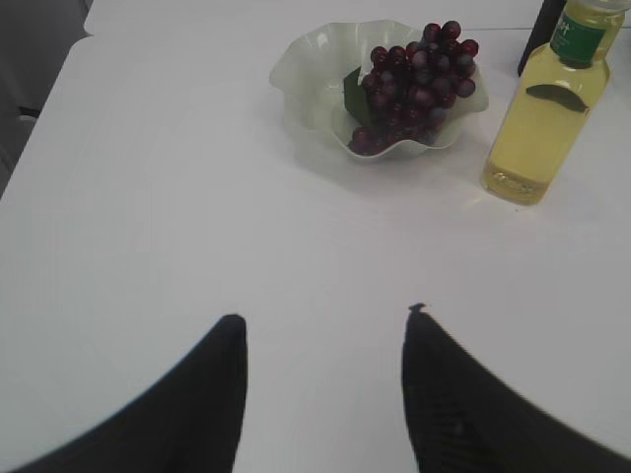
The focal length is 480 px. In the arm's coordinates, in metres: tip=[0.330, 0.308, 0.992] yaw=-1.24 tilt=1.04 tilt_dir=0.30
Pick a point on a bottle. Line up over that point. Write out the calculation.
Bottle: pixel (566, 73)
Where the gripper would land: below the picture
Gap right in the picture ≈ 0.183 m
Gap up in the picture ≈ 0.256 m
Picture right, in the arm's axes = (cos(yaw), sin(yaw)) = (cos(-1.24), sin(-1.24)) = (0.325, -0.946)
Picture up, in the arm's axes = (-sin(yaw), cos(yaw)) = (0.946, 0.325)
Move = gap right × picture right + gap up × picture up = 0.183 × (0.325, -0.946) + 0.256 × (0.946, 0.325) = (0.302, -0.090) m
Target = tip + move = (0.330, 0.308) + (0.302, -0.090) = (0.632, 0.218) m
Length of the move = √(0.302² + (-0.090)²) = 0.315 m
Lined up before moving (within 0.02 m)? 0.315 ≥ 0.02, so no
